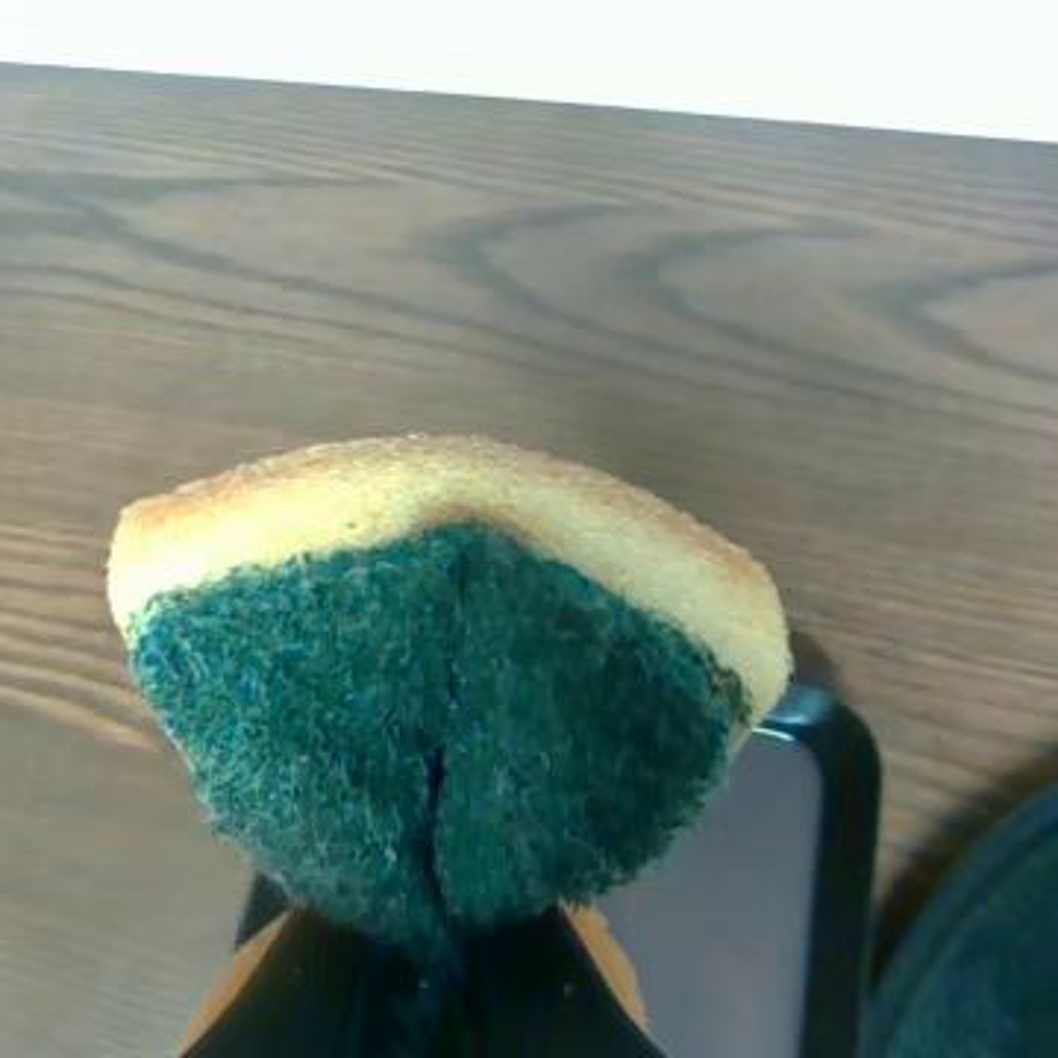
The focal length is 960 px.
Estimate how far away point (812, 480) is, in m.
0.38
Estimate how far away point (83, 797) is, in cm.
36.1
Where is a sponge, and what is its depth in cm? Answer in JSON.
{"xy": [448, 692], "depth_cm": 7.4}
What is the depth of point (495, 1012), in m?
0.06
